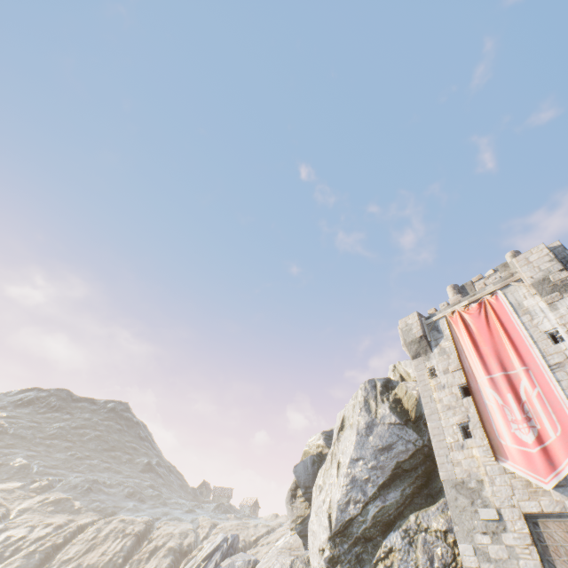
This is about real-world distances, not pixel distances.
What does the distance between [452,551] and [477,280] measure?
17.7m

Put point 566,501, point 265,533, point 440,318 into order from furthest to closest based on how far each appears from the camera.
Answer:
1. point 265,533
2. point 440,318
3. point 566,501

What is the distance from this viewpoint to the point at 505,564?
10859 millimetres

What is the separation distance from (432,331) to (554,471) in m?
8.40

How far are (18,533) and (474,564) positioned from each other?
189 feet

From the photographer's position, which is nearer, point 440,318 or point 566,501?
point 566,501

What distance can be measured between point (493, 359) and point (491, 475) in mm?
5105

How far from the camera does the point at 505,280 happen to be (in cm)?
1577

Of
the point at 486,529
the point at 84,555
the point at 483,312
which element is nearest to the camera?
the point at 486,529

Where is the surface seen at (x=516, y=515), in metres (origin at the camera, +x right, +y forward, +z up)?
(9.17, 11.22, -9.13)

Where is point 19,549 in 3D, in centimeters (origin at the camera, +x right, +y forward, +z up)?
(-3417, 3675, -3440)

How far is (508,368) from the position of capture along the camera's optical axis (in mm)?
13617

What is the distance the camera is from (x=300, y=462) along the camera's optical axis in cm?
2556

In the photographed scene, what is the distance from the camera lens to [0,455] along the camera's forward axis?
62.1m

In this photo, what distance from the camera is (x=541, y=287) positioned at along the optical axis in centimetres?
1381

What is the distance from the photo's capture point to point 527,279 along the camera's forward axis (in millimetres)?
14367

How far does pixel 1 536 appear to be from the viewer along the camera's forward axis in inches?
1503

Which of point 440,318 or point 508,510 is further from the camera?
point 440,318

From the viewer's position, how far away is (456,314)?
17000 millimetres

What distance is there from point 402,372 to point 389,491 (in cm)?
911

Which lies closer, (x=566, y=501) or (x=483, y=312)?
(x=566, y=501)

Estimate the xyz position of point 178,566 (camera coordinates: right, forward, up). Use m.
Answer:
(-14.42, 38.94, -38.75)

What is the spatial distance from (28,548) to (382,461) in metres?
49.4
